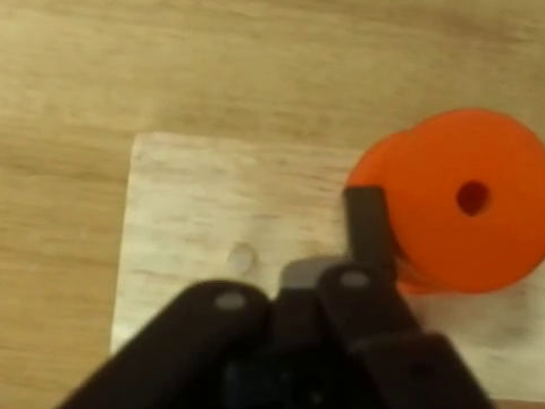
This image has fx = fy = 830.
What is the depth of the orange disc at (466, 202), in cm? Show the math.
Actual size: about 3.5 cm
Edge pixels: (423, 121), (510, 285)
Size in the image = sqrt((510 - 423)^2 + (285 - 121)^2) = 186 px
Distance = focal length * actual size / size in the image = 830 * 3.5 / 186 = 15.6 cm
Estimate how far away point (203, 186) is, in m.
0.200
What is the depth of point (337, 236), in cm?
20.1
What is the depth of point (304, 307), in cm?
12.7
